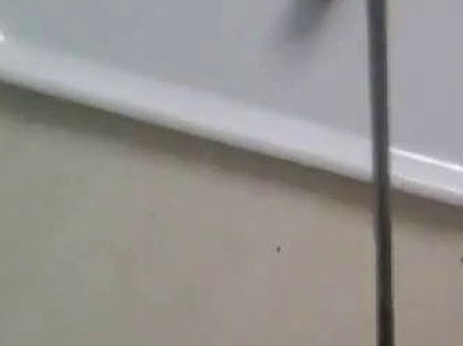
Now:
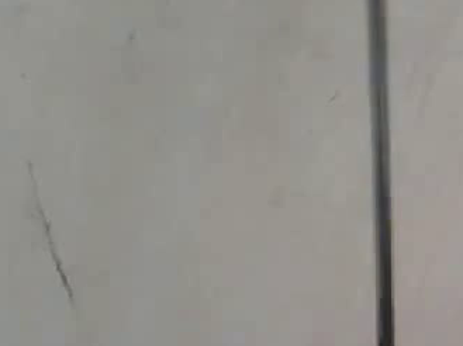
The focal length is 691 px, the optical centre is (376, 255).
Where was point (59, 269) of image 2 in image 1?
out of view
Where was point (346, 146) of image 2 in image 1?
out of view
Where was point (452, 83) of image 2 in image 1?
out of view
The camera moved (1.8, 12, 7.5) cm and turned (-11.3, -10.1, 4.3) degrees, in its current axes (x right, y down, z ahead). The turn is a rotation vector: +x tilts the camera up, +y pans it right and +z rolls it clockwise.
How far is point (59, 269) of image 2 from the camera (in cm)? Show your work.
Match in image 1: out of view, so can't triangulate
Depth by eye: about 31.0 cm
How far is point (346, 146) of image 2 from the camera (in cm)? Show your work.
Match in image 1: out of view, so can't triangulate
Depth by eye: about 27.1 cm
